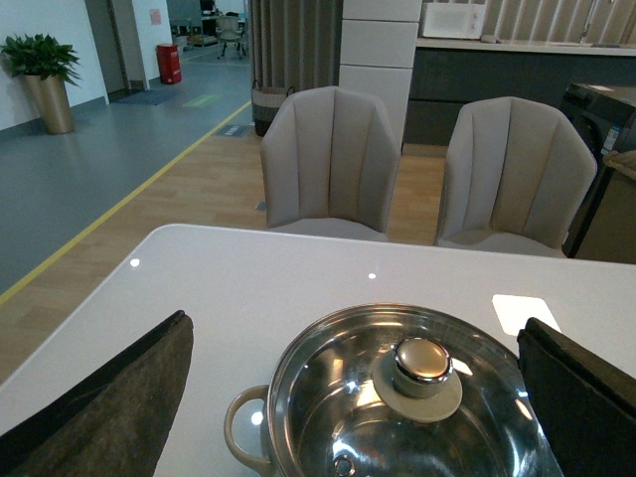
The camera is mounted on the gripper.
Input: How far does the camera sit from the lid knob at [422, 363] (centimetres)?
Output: Roughly 29.5 cm from the viewpoint.
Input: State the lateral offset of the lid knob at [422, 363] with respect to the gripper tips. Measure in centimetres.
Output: 7.0 cm to the right to line up with the lid knob at [422, 363].
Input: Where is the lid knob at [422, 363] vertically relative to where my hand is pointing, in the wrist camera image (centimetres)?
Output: 15.5 cm down.
